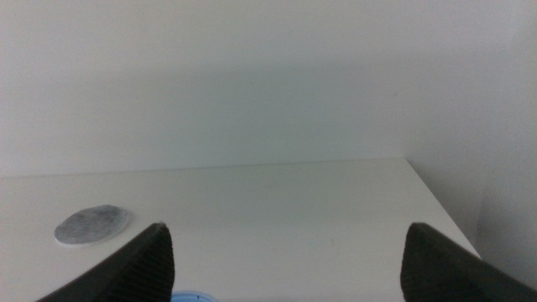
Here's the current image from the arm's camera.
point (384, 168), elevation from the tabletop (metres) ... 0.00
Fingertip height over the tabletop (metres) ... 0.20
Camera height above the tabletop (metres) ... 0.27
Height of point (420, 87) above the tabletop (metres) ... 0.12
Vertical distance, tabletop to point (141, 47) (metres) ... 0.21
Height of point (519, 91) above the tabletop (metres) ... 0.11
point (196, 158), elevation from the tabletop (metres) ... 0.02
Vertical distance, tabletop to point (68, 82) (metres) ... 0.16
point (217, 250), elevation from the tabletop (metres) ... 0.00
